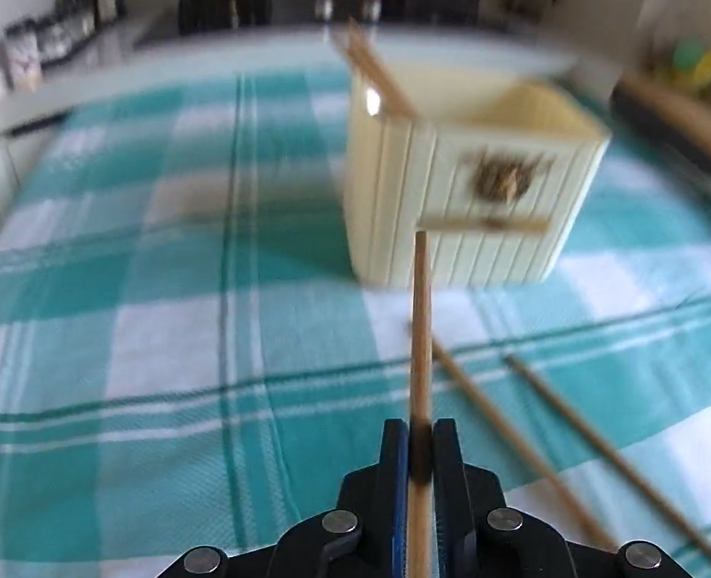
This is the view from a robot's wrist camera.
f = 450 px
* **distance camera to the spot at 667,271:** 35.7 centimeters
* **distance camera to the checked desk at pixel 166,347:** 27.2 centimeters
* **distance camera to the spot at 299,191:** 39.9 centimeters
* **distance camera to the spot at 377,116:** 23.4 centimeters
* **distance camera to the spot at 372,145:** 24.7 centimeters
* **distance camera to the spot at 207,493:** 20.8 centimeters
